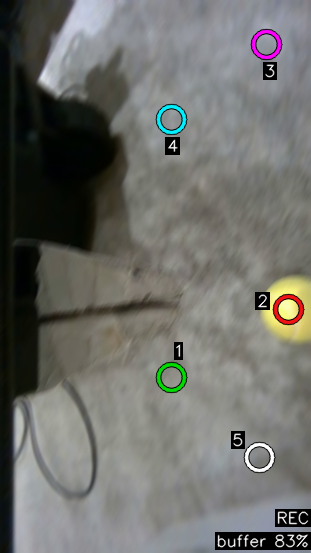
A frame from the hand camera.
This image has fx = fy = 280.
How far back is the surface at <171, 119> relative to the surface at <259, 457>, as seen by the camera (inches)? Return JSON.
{"result_in": 3.6}
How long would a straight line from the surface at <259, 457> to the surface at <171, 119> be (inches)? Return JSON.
{"result_in": 19.0}
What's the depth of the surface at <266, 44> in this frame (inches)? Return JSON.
{"result_in": 13.3}
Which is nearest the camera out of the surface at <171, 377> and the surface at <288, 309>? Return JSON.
{"result": "surface at <288, 309>"}
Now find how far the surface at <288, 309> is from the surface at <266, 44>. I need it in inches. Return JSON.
{"result_in": 12.8}
